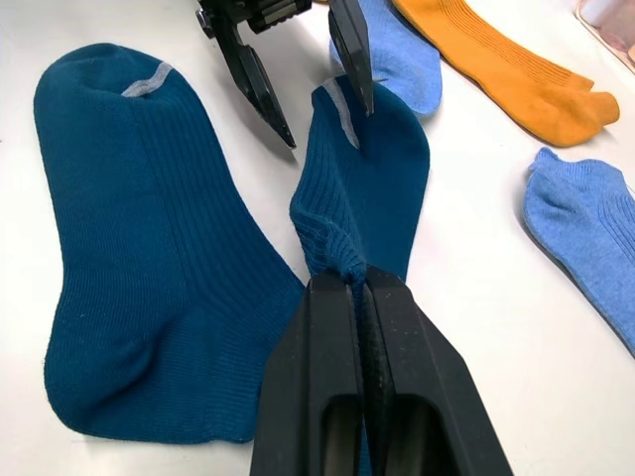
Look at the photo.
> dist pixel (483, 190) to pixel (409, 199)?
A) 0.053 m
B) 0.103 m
A
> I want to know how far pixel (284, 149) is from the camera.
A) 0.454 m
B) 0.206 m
B
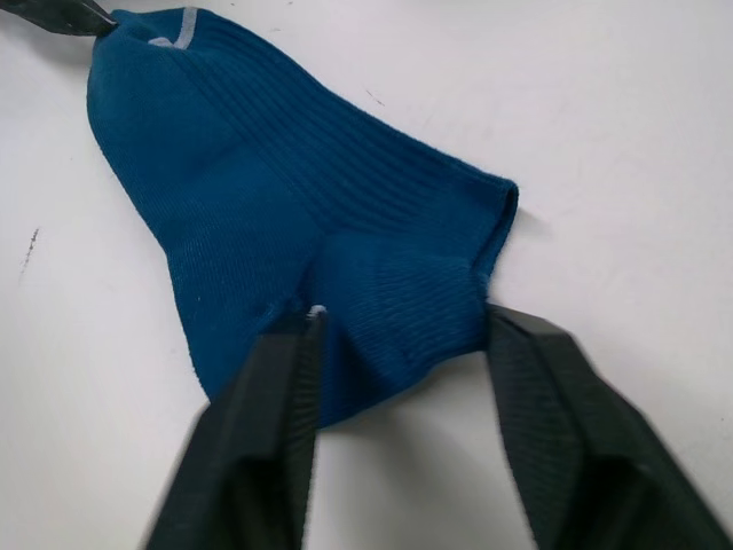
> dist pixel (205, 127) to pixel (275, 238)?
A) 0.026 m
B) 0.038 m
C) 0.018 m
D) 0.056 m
D
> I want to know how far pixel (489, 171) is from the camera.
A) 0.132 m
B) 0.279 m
A
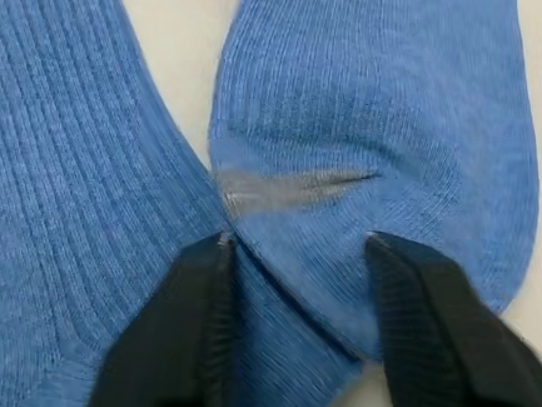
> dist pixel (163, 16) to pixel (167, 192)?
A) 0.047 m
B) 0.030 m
A
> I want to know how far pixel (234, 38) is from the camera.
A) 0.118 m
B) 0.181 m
A
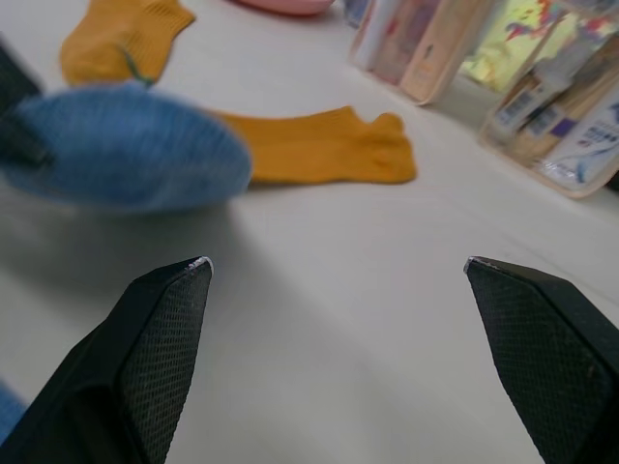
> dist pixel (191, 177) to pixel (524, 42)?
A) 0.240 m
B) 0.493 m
B
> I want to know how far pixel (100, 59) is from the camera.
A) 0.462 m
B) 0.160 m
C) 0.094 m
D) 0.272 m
D
